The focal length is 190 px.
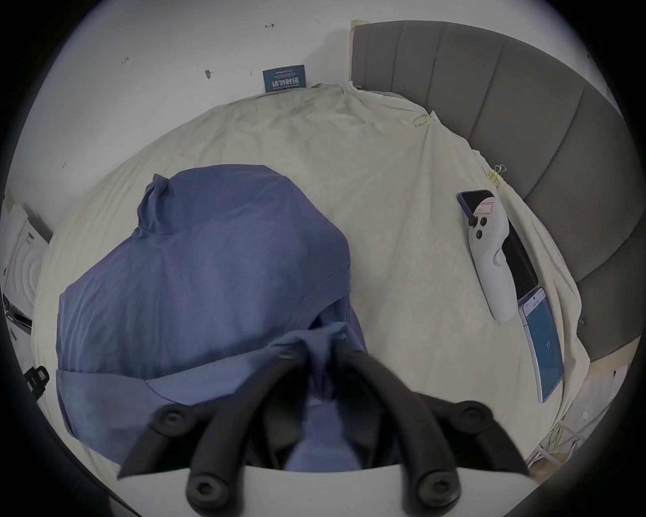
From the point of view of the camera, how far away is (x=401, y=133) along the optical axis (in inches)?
11.31

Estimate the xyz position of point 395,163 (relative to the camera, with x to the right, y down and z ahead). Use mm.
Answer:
(103, -136, 237)

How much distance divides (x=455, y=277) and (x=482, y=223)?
6.8 cm

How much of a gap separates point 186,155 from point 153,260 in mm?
290

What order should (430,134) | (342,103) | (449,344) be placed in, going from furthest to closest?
(342,103) → (430,134) → (449,344)

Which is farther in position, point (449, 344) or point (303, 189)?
point (303, 189)

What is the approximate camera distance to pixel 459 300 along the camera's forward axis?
153 millimetres

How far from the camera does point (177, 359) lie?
4.99 inches

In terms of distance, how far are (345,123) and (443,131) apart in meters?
0.195

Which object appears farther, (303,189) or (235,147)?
(235,147)

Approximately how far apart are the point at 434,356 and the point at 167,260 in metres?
0.291

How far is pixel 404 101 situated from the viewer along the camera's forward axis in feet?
1.074

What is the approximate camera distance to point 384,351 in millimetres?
139

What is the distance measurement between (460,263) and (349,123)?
32.0cm

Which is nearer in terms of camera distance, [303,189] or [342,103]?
[303,189]

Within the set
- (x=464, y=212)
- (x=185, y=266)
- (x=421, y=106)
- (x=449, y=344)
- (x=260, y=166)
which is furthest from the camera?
(x=421, y=106)

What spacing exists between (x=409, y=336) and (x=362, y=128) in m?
0.346

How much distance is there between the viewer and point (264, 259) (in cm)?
16.4

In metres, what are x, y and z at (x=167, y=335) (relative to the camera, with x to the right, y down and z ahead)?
(-0.151, 0.074, 0.135)

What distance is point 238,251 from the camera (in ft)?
0.571

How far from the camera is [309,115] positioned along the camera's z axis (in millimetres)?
344

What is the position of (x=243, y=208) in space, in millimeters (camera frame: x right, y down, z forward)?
(-91, -57, 200)

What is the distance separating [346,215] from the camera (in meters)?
0.195
